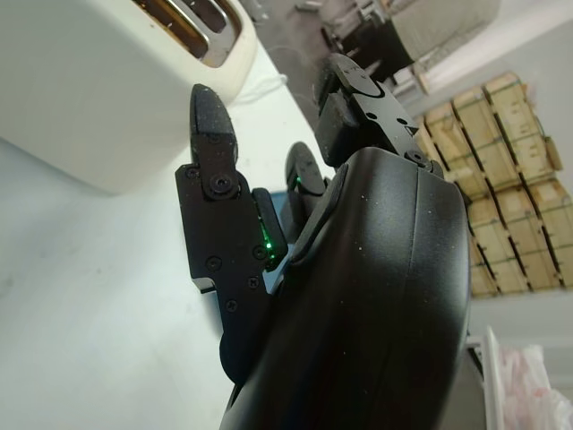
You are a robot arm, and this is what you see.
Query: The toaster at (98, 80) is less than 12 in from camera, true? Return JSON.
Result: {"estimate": true}
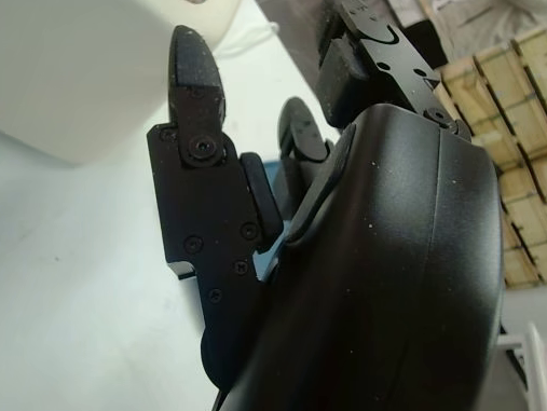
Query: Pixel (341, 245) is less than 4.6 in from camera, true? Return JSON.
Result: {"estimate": true}
